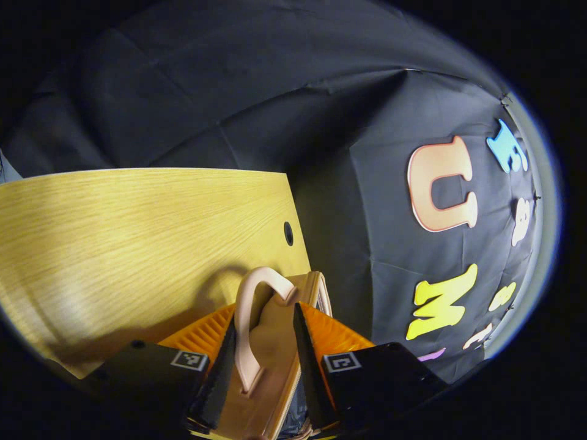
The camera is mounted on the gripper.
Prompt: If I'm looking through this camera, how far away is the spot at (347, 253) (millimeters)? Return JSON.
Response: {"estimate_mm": 492}

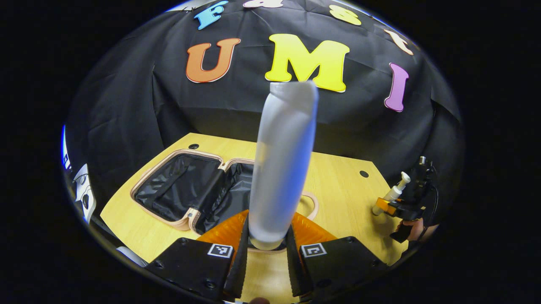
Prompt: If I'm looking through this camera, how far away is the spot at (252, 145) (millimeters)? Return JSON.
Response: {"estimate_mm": 626}

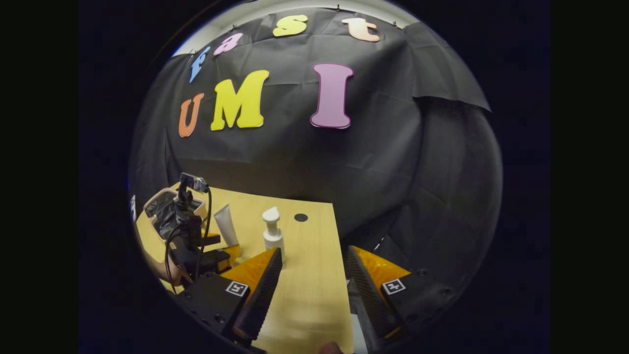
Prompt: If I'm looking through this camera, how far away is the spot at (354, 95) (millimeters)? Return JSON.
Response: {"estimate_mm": 552}

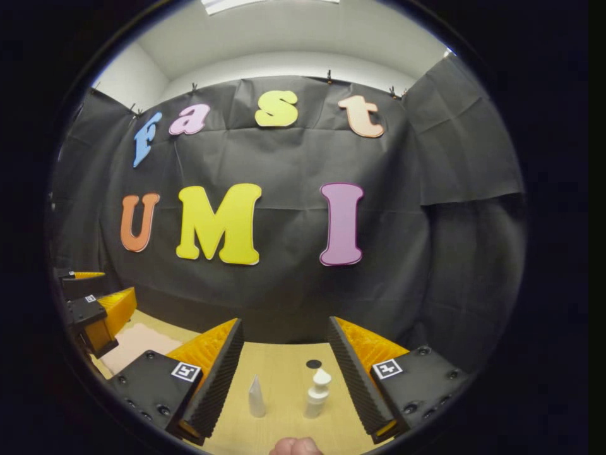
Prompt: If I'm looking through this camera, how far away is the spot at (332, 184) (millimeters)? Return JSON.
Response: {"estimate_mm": 721}

